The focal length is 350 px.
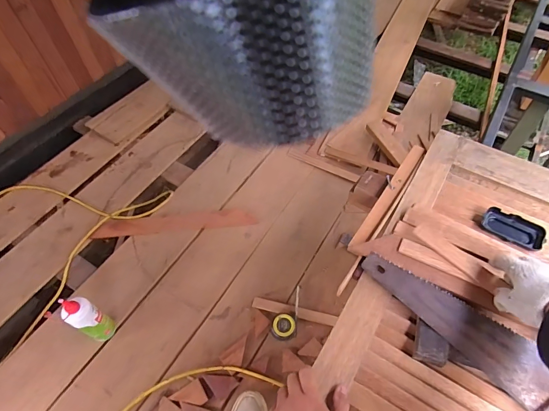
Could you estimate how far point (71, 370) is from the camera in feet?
3.257

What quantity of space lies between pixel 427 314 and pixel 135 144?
1322 millimetres

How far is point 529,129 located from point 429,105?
48.1 cm

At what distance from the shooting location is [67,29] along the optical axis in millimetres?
1413

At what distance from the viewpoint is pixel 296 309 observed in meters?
1.056

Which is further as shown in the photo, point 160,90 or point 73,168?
point 160,90

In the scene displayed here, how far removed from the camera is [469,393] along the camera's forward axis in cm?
50.2

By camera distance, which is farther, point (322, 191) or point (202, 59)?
point (202, 59)

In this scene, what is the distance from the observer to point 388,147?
1.354m

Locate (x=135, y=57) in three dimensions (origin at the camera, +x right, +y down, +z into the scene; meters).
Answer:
(-0.615, -0.661, 1.630)

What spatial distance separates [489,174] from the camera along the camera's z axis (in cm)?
73.1

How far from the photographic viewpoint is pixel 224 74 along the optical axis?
5.336 feet

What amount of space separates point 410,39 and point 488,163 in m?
1.439

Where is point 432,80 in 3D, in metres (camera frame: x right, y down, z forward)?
(0.783, -0.618, 1.694)

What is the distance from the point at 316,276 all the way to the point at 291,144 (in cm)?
61.7

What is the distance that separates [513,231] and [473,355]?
26.8 cm

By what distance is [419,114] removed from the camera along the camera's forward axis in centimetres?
156.2

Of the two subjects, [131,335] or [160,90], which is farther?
[160,90]

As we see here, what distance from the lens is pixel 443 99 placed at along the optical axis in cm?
159.8

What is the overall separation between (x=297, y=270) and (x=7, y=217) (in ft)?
3.340

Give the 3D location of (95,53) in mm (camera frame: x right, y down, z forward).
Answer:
(-744, -635, 1539)

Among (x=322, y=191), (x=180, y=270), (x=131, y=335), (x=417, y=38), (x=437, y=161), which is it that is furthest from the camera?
(x=417, y=38)

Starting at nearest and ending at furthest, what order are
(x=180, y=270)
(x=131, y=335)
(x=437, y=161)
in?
(x=437, y=161) → (x=131, y=335) → (x=180, y=270)
